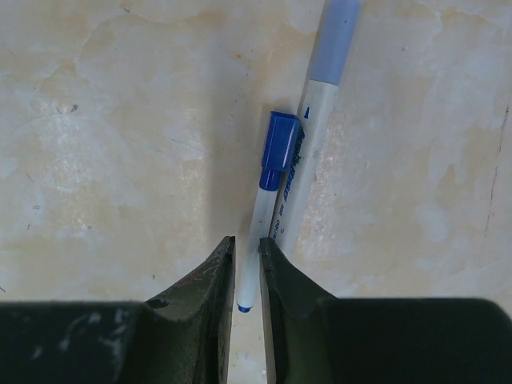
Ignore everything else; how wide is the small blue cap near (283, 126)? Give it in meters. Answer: 0.012 meters
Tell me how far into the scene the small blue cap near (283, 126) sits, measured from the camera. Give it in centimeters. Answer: 12.7 centimeters
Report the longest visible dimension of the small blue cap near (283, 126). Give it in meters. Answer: 0.034 meters
